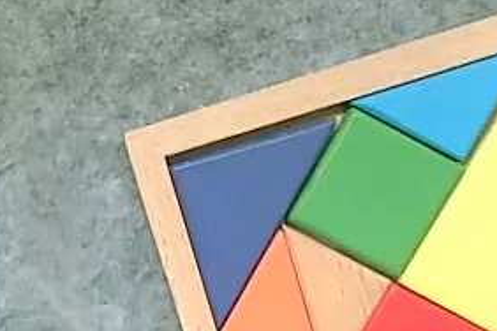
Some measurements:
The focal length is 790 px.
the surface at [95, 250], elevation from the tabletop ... 0.0 inches
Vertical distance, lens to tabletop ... 9.1 inches
